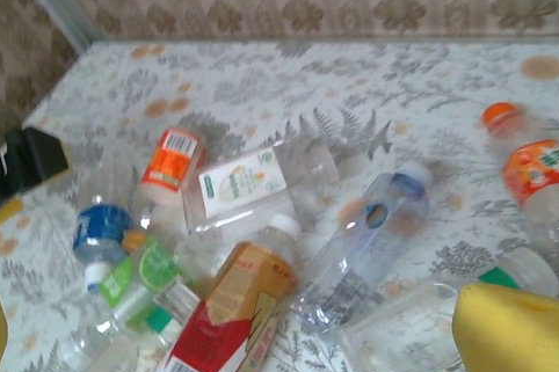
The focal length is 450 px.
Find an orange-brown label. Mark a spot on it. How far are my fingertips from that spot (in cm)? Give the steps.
Where the fingertips would meet: pixel (229, 308), depth: about 9.3 cm
Orange-brown label: pixel (541, 165), depth: about 36.2 cm
Forward = object depth - fingertip depth = 36.2 - 9.3 = 26.9 cm
Right of the fingertips: about 25.5 cm
Down from the fingertips: about -1.2 cm
Total distance = sqrt(forward^2 + right^2 + down^2) = sqrt(26.9^2 + 25.5^2 + (-1.2)^2) = 37.1 cm
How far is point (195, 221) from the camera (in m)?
0.463
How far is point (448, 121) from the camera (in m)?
0.493
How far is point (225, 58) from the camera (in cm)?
72.1
